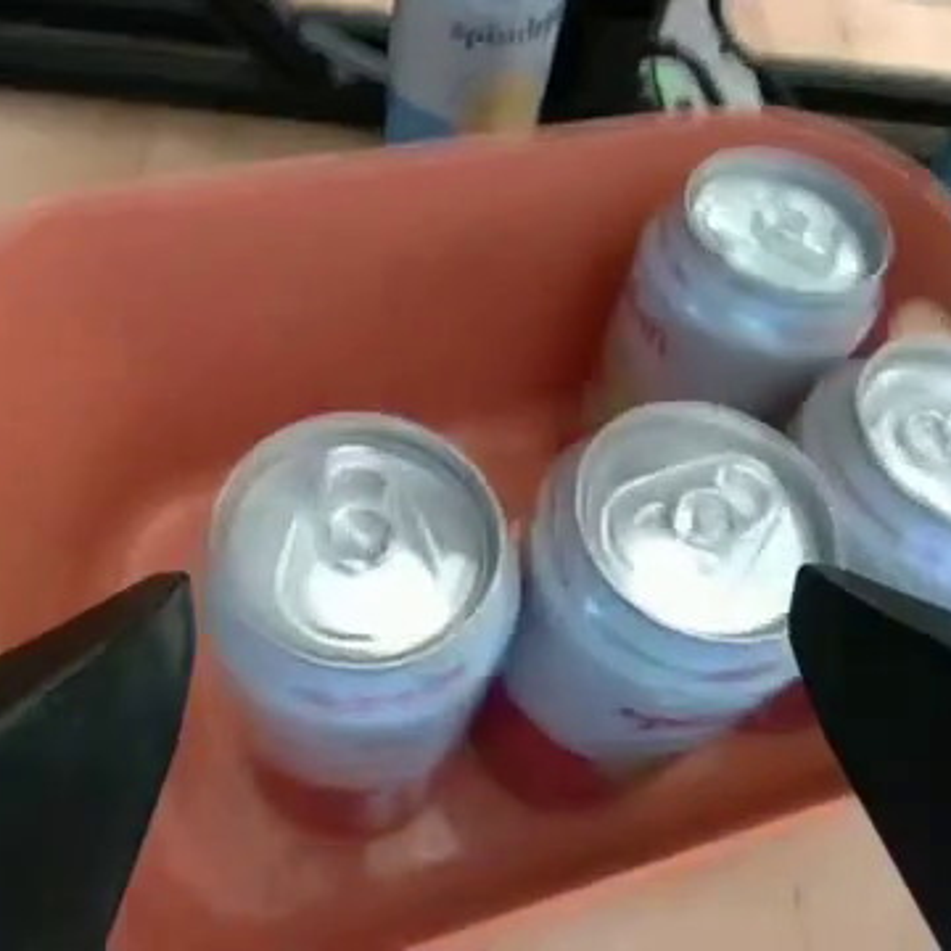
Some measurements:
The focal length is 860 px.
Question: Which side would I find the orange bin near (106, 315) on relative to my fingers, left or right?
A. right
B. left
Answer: B. left

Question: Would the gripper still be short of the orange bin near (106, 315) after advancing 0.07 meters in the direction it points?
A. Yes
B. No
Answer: A. Yes

